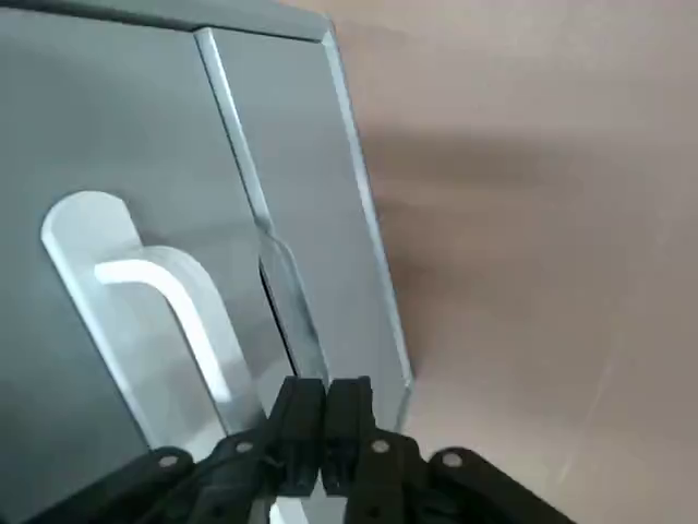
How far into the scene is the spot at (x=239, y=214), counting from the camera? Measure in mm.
201
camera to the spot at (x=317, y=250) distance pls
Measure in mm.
269
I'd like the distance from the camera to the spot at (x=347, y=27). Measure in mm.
319
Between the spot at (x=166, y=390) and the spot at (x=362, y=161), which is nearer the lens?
spot at (x=166, y=390)
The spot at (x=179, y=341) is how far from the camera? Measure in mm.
150
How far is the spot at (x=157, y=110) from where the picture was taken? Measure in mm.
161
